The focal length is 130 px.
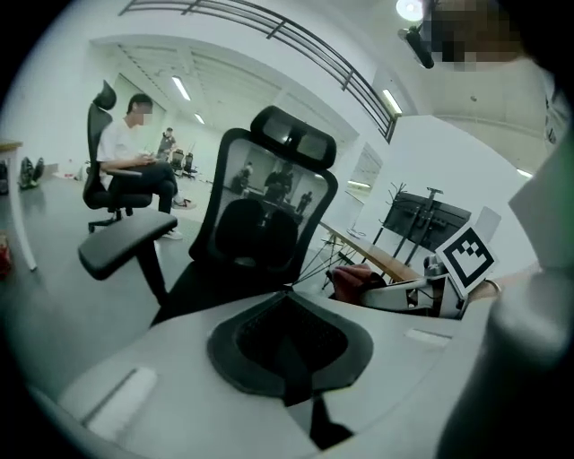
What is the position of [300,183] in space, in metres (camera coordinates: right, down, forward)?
(0.062, -0.182, 0.553)

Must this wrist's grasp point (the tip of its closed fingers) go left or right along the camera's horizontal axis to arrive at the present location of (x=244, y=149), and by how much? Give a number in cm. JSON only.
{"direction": "left", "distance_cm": 15.9}

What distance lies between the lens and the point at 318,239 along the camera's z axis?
2.642m

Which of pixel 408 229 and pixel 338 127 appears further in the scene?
pixel 338 127

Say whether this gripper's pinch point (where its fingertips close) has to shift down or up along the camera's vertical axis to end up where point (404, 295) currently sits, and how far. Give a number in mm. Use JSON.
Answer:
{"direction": "down", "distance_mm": 34}

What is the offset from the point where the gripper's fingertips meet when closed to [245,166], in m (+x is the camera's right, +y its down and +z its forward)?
(-0.155, -0.271, 0.344)

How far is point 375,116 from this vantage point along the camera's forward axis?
2.088 m

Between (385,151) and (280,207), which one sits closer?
(280,207)

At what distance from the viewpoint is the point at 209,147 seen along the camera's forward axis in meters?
5.058

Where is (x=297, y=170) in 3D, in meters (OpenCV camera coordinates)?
(0.047, -0.233, 0.540)

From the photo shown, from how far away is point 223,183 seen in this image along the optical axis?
433 mm

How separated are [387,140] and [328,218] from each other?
2381 millimetres

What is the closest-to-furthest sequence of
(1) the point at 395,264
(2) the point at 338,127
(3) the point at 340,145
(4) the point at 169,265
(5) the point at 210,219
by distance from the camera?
(5) the point at 210,219
(1) the point at 395,264
(4) the point at 169,265
(2) the point at 338,127
(3) the point at 340,145

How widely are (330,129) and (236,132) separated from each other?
3109mm

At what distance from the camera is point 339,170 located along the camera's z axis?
7.360ft

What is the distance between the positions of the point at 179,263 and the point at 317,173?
120.1 centimetres

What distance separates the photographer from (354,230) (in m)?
1.149

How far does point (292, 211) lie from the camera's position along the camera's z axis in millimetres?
553

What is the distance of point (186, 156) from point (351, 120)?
19.793ft

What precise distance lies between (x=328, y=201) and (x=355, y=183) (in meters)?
4.936

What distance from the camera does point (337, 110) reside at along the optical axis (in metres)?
1.646

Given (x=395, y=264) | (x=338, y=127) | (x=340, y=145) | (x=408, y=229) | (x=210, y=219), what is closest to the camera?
(x=210, y=219)

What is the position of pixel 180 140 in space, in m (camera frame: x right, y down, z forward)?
(-4.540, -3.724, 4.365)

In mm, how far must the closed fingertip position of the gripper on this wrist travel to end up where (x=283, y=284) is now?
541

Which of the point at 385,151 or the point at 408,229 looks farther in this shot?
the point at 385,151

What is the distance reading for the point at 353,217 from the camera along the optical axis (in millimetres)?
3354

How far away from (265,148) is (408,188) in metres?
2.633
